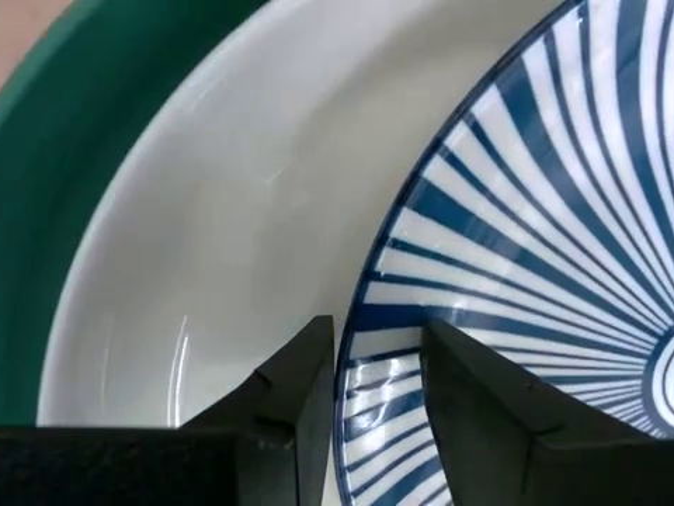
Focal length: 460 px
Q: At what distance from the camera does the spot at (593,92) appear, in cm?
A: ~10.4 cm
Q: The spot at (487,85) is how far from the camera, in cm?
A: ~9.8 cm
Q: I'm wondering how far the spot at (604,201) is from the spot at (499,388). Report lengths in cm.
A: ~6.7 cm
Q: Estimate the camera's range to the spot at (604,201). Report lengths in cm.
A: ~11.2 cm
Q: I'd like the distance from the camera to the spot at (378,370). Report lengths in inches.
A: ~4.1 in
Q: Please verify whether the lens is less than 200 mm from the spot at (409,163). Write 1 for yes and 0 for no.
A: 1
